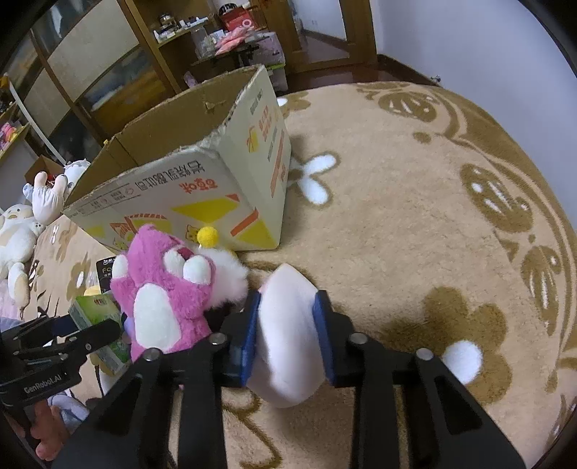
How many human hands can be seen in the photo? One human hand can be seen.
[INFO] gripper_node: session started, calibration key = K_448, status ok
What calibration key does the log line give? K_448
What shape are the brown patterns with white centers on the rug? Flower-shaped
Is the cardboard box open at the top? Yes, the top of the cardboard box is open.
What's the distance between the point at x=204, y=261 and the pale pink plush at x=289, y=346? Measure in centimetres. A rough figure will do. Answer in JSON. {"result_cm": 8}
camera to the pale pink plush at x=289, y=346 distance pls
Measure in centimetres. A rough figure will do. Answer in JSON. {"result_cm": 9}
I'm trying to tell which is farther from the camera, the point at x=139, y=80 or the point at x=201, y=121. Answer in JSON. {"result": "point at x=139, y=80"}
